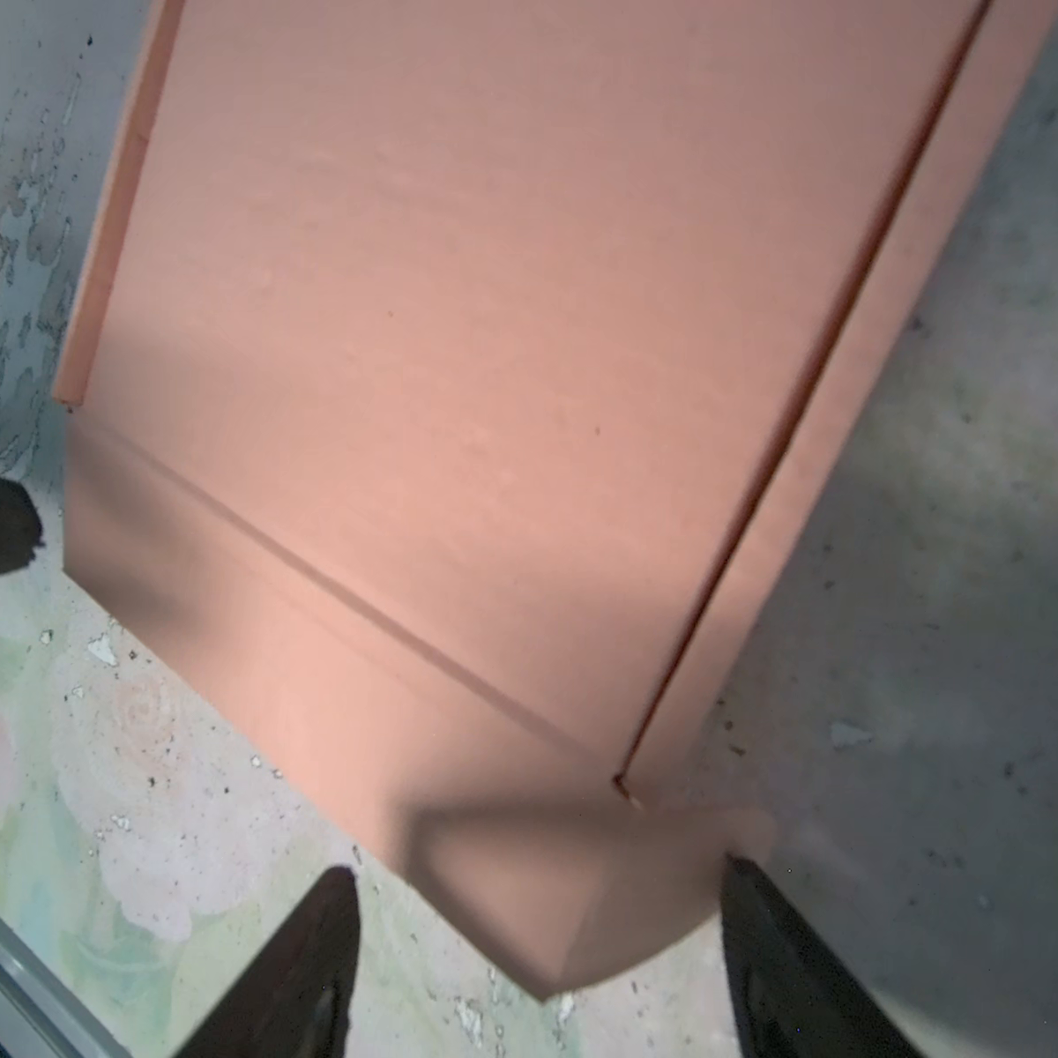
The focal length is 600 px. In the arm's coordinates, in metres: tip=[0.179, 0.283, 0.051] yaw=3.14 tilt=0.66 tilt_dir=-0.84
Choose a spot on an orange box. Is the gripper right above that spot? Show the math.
Orange box: pixel (507, 266)
Going straight down, the gripper lands at: (523, 895)
Offset right in the image ~ 0.001 m
Offset up in the image ~ 0.090 m
Image right, in the arm's axes = (cos(yaw), sin(yaw)) = (cos(3.14), sin(3.14)) = (-1.000, 0.002)
Image up, in the arm's axes = (-sin(yaw), cos(yaw)) = (-0.002, -1.000)
Move = offset right * image right + offset up * image up = 0.001 * (-1.000, 0.002) + 0.090 * (-0.002, -1.000) = (-0.001, -0.090) m
New position = tip + move = (0.179, 0.283) + (-0.001, -0.090) = (0.178, 0.193) m
Length of the move = sqrt((-0.001)**2 + (-0.090)**2) = 0.090 m
Lined up (within 0.02 m)? 0.090 >= 0.02, so no
